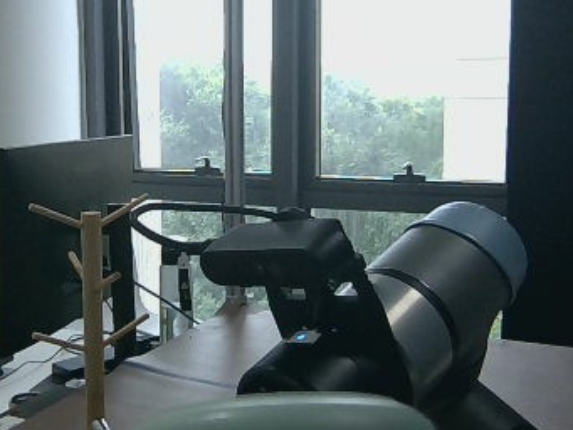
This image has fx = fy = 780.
The point at (232, 360) sits 129.3 cm from the camera.
In this image, the depth of the point at (464, 410) is roughly 53.0 cm.
The segment joining the point at (81, 398) and the point at (79, 397) has a length of 0.3 cm.
The distance between the camera and the point at (236, 163) comes out to 160.5 cm.
